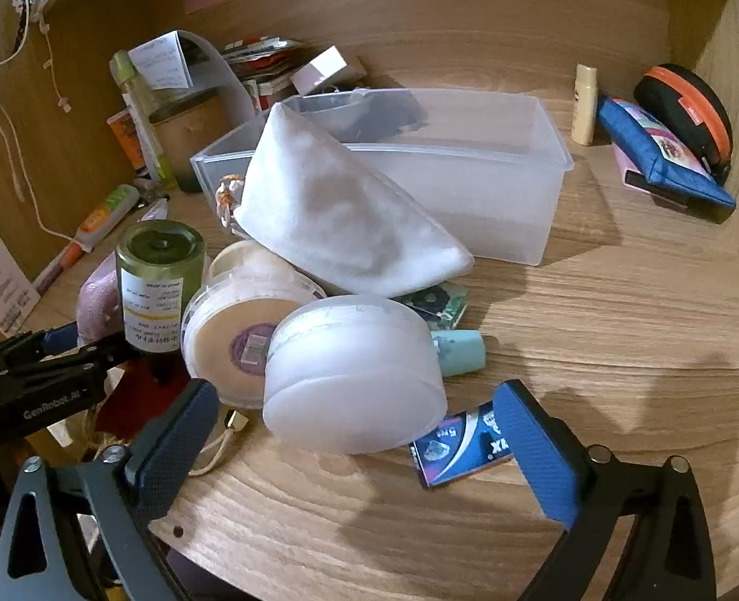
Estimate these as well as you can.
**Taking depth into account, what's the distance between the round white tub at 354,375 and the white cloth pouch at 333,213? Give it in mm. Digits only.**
72

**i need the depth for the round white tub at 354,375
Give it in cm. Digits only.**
9.3

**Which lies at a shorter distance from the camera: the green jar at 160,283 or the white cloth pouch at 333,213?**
green jar

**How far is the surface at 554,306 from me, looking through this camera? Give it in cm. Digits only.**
17.0

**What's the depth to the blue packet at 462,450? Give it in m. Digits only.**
0.120

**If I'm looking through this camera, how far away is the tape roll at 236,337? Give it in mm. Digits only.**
122

